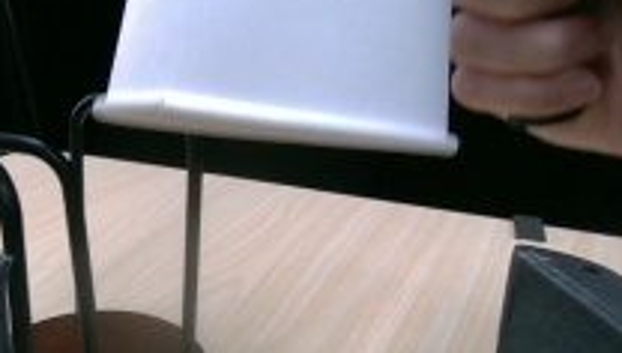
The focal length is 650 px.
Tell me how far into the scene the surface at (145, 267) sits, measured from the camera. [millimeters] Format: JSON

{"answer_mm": 415}

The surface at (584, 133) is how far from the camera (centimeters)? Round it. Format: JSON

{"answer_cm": 25}

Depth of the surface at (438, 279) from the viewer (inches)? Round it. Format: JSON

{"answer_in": 17}

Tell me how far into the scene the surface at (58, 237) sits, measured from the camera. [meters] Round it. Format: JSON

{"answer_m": 0.46}

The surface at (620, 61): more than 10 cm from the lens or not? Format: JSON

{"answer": true}

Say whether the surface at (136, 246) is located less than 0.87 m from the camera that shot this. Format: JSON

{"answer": true}

